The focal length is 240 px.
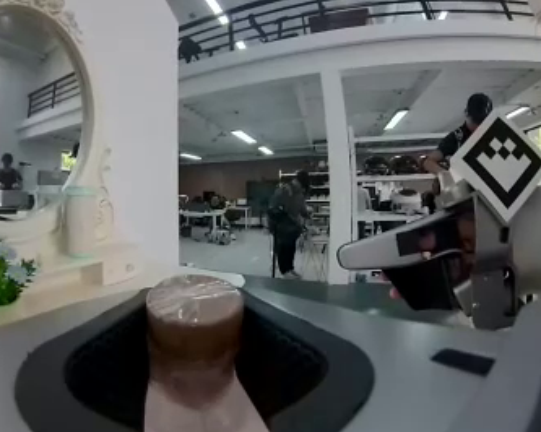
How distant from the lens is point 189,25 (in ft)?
9.485

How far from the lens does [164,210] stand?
1.045 meters

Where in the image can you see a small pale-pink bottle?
(200, 411)

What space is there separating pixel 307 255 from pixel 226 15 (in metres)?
3.906

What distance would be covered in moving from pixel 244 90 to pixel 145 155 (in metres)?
2.534

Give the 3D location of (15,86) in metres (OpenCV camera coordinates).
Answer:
(-0.602, -0.298, 0.326)

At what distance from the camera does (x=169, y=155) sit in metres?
1.073

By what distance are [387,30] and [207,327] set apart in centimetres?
338.4

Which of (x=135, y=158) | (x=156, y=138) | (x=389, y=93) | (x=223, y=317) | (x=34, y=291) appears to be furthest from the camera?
(x=389, y=93)

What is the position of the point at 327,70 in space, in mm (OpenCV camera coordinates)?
(723, -1594, 2544)

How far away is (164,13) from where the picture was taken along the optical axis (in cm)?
94.6

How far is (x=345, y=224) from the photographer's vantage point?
2776mm

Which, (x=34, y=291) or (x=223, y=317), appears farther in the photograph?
(x=34, y=291)

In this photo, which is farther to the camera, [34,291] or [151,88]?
[151,88]

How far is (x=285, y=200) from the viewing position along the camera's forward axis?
11.394 feet

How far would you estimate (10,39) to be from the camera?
0.899 ft

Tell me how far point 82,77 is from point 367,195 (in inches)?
119.99

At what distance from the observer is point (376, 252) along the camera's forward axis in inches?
8.78
